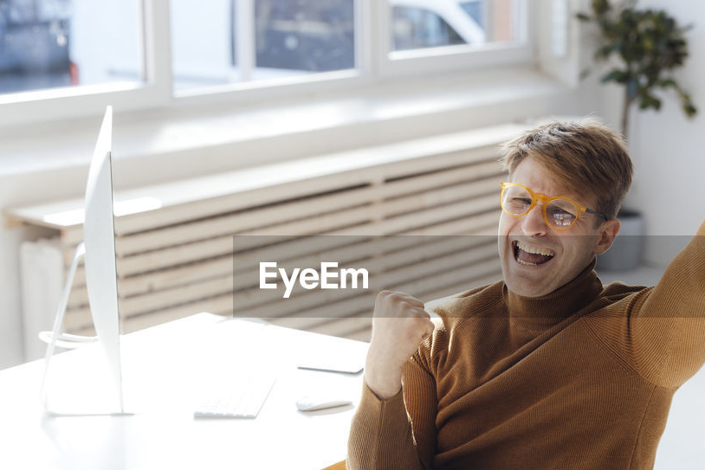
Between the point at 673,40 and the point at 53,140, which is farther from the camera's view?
the point at 673,40

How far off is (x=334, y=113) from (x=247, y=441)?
2.86 m

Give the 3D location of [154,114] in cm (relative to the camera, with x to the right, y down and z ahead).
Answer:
(-72, -44, 406)

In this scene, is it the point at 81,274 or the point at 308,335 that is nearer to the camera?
the point at 308,335

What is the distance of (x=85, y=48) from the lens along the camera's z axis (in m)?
3.87

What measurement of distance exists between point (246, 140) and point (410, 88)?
1165 mm

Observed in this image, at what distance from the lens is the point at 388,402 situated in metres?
1.50

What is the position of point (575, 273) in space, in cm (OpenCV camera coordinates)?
(33, 6, 161)

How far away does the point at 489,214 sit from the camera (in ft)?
15.6

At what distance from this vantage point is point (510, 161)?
168 cm

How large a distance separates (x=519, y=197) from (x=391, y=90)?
3361 mm

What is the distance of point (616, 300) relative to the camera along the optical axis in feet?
5.16

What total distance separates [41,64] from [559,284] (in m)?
2.62

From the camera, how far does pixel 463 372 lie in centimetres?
162

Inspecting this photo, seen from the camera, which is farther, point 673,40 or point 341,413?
point 673,40

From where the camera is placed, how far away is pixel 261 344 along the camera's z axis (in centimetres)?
228

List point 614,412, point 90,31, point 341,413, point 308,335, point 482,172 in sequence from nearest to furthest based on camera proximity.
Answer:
point 614,412 < point 341,413 < point 308,335 < point 90,31 < point 482,172

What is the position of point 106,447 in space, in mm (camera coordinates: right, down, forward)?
(-392, 340, 1769)

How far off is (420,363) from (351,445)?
0.18 meters

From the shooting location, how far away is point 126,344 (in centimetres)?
232

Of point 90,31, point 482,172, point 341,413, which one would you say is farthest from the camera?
point 482,172

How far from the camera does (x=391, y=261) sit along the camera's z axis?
4290 millimetres

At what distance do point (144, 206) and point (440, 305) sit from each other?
190cm
